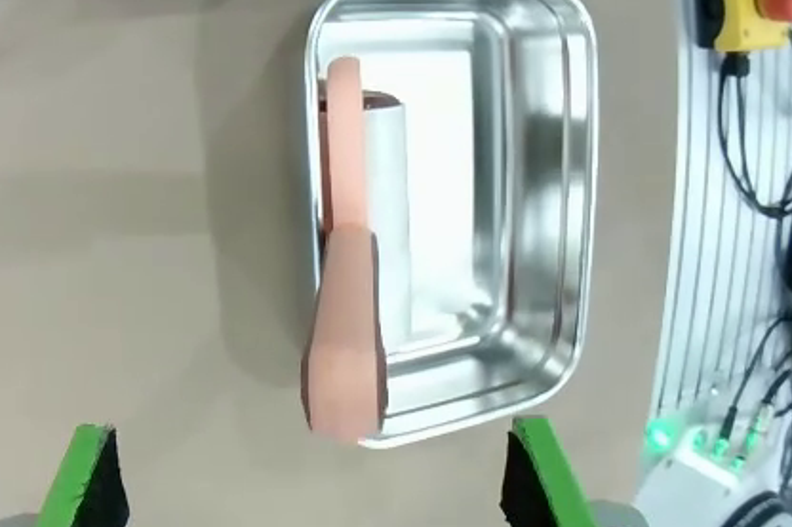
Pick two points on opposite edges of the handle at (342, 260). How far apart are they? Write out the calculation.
Real span ≈ 13.0 cm
Edge pixels: (342, 58), (342, 442)
Span in pixels = 442 - 58 = 384 px
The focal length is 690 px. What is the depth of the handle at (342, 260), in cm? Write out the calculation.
Distance from the camera = focal length · real span / span in pixels = 690 · 13.0 / 384 = 23.4 cm
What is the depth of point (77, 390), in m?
0.289
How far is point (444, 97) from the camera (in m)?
0.307
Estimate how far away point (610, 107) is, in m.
0.339
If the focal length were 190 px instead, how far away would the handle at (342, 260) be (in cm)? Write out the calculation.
Distance from the camera = focal length · real span / span in pixels = 190 · 13.0 / 384 = 6.4 cm
